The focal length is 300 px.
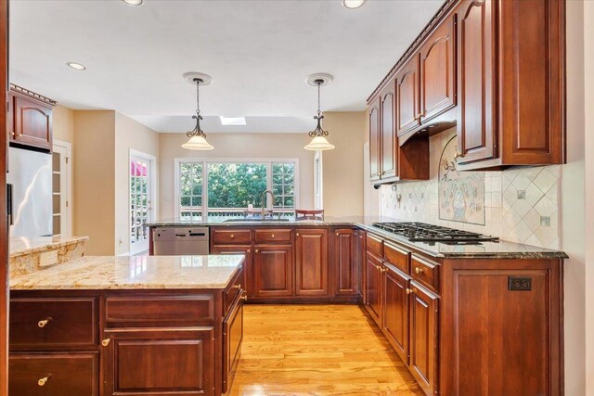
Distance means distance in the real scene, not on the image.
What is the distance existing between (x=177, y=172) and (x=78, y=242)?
5422 millimetres

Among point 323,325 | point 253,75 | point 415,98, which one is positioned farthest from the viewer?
point 253,75

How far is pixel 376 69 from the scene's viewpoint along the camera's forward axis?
3264mm

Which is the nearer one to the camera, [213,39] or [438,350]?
[438,350]

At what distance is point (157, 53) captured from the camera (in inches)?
114

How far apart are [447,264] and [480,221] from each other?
850 mm

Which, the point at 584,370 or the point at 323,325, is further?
the point at 323,325

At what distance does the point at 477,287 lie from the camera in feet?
5.00

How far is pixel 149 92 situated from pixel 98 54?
110 centimetres

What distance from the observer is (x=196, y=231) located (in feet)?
11.0

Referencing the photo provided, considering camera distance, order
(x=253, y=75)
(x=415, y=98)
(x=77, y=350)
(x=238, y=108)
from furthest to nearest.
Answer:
1. (x=238, y=108)
2. (x=253, y=75)
3. (x=415, y=98)
4. (x=77, y=350)

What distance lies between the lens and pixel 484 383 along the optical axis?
4.94 feet

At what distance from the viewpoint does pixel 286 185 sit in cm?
716

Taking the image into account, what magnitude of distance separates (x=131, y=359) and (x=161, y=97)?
3.78 meters

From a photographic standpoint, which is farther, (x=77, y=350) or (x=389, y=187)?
(x=389, y=187)

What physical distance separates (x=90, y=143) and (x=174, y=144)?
2.17 meters

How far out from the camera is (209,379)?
55.7 inches

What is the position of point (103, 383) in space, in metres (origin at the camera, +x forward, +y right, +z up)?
(1.40, -0.90, -0.87)

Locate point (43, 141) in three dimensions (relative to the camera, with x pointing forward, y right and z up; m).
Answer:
(3.25, -2.75, 0.61)

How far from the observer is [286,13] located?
7.49 ft

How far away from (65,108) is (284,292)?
4608 millimetres

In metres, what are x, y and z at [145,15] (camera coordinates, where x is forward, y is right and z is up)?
(2.30, -1.17, 1.40)

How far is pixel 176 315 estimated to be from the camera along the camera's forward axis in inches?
55.7
